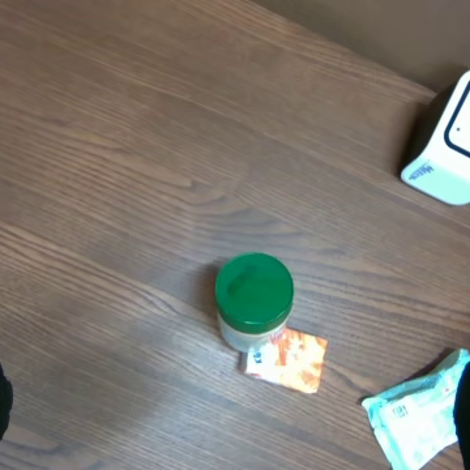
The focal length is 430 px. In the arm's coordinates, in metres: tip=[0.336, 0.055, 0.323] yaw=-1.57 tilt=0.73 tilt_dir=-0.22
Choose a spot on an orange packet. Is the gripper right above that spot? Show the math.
Orange packet: at (283, 363)
Where the gripper would land: (145, 355)
Error right in the picture ≈ 0.130 m
Error up in the picture ≈ -0.006 m
Picture right, in the arm's axes = (cos(yaw), sin(yaw)) = (cos(-1.57), sin(-1.57)) = (0.001, -1.000)
Picture up, in the arm's axes = (-sin(yaw), cos(yaw)) = (1.000, 0.001)
Move = error right × picture right + error up × picture up = 0.130 × (0.001, -1.000) + (-0.006) × (1.000, 0.001) = (-0.006, -0.130) m
Goal = tip + move = (0.336, 0.055) + (-0.006, -0.130) = (0.330, -0.075) m
Distance to move = √((-0.006)² + (-0.130)²) = 0.130 m
Lined up (within 0.02 m)? 0.130 ≥ 0.02, so no
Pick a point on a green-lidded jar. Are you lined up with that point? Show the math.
Green-lidded jar: at (255, 282)
Where the gripper would land: (145, 355)
Error right in the picture ≈ 0.084 m
Error up in the picture ≈ 0.061 m
Picture right, in the arm's axes = (cos(yaw), sin(yaw)) = (cos(-1.57), sin(-1.57)) = (0.001, -1.000)
Picture up, in the arm's axes = (-sin(yaw), cos(yaw)) = (1.000, 0.001)
Move = error right × picture right + error up × picture up = 0.084 × (0.001, -1.000) + 0.061 × (1.000, 0.001) = (0.061, -0.084) m
Goal = tip + move = (0.336, 0.055) + (0.061, -0.084) = (0.397, -0.029) m
Distance to move = √(0.061² + (-0.084)²) = 0.104 m
Lined up (within 0.02 m)? 0.104 ≥ 0.02, so no
